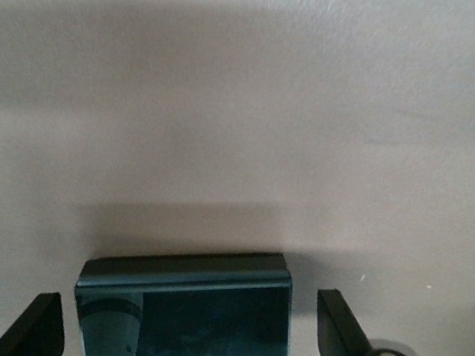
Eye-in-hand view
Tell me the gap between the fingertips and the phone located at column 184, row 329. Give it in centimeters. 2.4 cm
